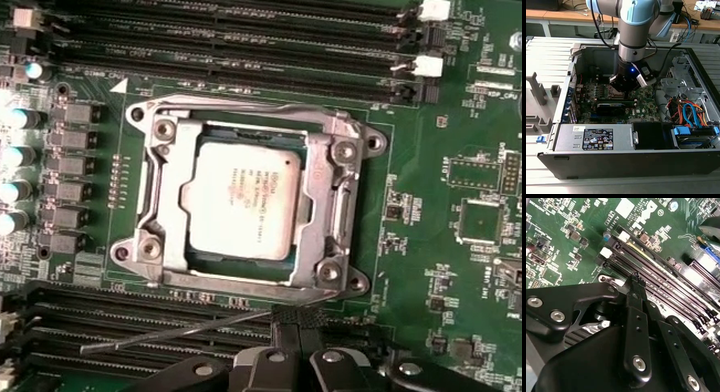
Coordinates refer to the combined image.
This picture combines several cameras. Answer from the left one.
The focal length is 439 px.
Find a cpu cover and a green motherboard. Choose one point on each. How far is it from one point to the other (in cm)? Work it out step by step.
Cpu cover: pixel (329, 198), depth ~ 16.6 cm
Green motherboard: pixel (463, 144), depth ~ 17.1 cm
Difference in the image plane ~ 5.8 cm
Depth difference = 17.1 - 16.6 = 0.5 cm
Distance = sqrt(difference in the image plane**2 + depth difference**2) = sqrt(5.8**2 + 0.5**2) = 5.8 cm
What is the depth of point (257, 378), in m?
0.092
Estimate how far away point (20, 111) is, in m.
0.167
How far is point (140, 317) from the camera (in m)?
0.172
